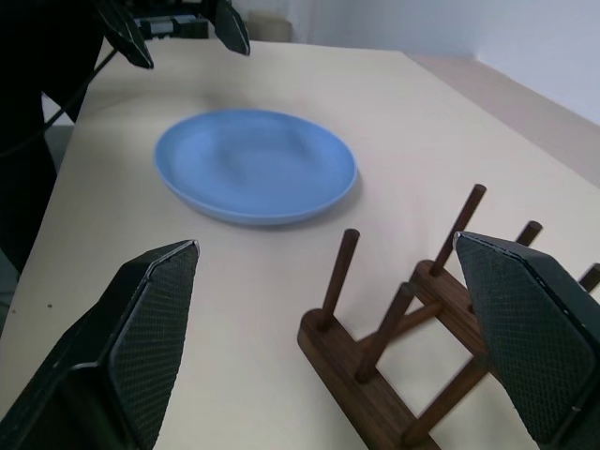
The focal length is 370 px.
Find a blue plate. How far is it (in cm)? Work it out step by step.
Location: (245, 166)
Edge pixels: (157, 167), (355, 167)
Size in the image = 355 - 157 = 198 px
Actual size ≈ 18.4 cm
Depth = focal length * actual size / size in the image = 370 * 18.4 / 198 = 34.4 cm
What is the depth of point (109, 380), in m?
0.06
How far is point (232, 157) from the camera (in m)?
0.37
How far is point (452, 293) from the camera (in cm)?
25.9
